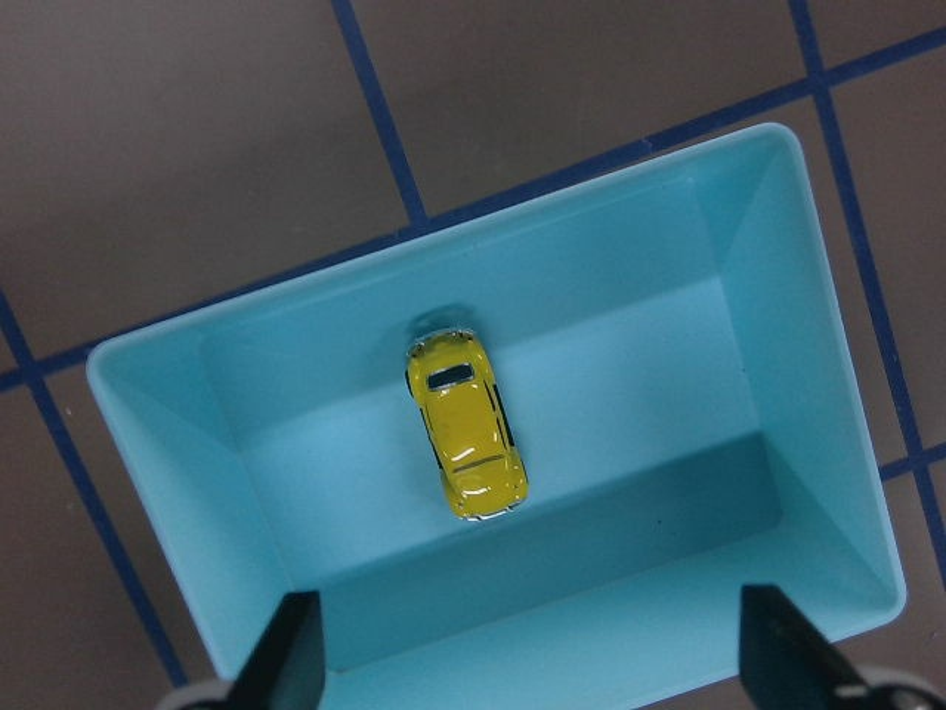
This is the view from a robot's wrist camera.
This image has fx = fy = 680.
The move that takes the tool tip to the car, in its own frame, is 0.026 m to the left, 0.025 m up and 0.211 m forward.
